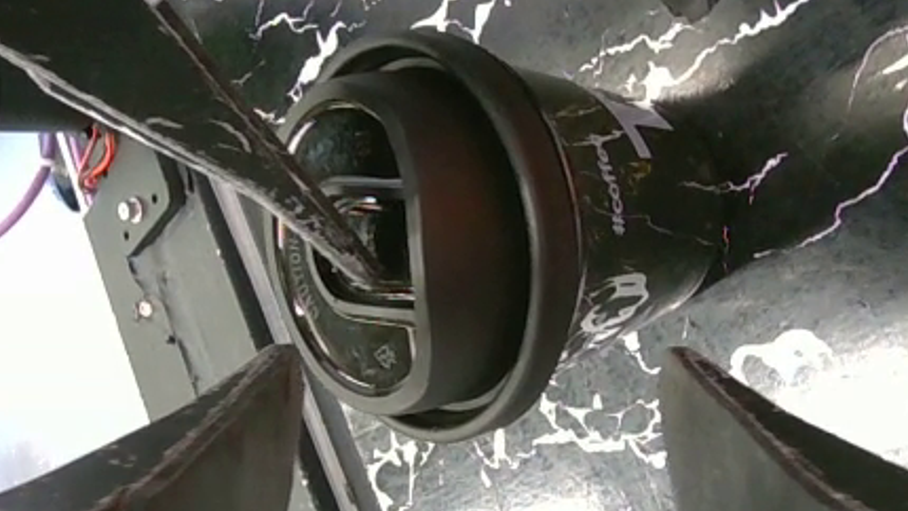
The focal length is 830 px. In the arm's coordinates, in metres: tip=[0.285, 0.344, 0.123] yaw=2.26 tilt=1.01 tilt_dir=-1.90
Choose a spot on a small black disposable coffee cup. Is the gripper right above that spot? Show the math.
Small black disposable coffee cup: at (539, 216)
Where the gripper would land: (517, 354)
Error right in the picture ≈ 0.009 m
Error up in the picture ≈ 0.026 m
Picture right, in the arm's axes = (cos(yaw), sin(yaw)) = (cos(2.26), sin(2.26)) = (-0.636, 0.772)
Picture up, in the arm's axes = (-sin(yaw), cos(yaw)) = (-0.772, -0.636)
Move = error right · picture right + error up · picture up = 0.009 · (-0.636, 0.772) + 0.026 · (-0.772, -0.636) = (-0.026, -0.010) m
Goal = tip + move = (0.285, 0.344) + (-0.026, -0.010) = (0.259, 0.334) m
Distance to move = √((-0.026)² + (-0.010)²) = 0.028 m
Lined up (within 0.02 m)? 0.028 ≥ 0.02, so no
